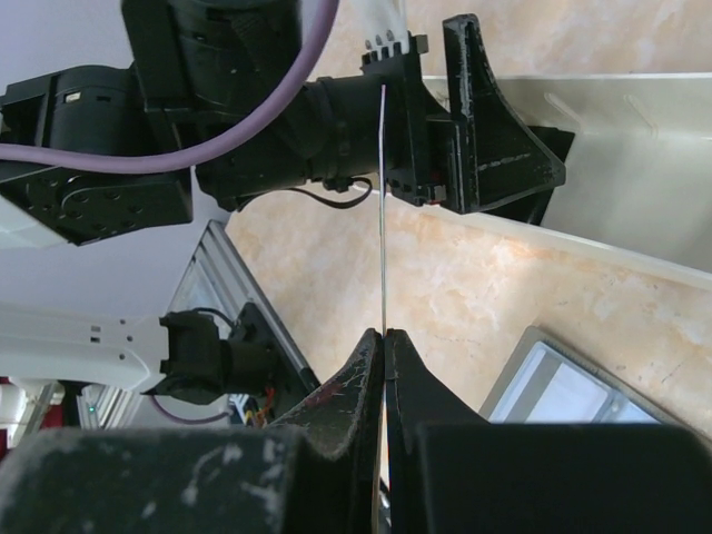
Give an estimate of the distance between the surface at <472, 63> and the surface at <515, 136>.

It comes to 5.4 cm.

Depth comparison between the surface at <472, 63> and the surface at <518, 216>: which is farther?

The surface at <518, 216> is deeper.

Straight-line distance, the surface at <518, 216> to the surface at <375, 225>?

17.3 cm

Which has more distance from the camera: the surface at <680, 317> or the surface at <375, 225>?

That's the surface at <375, 225>.

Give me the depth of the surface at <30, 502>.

About 3.2 cm from the camera.

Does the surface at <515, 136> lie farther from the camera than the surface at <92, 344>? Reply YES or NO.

NO

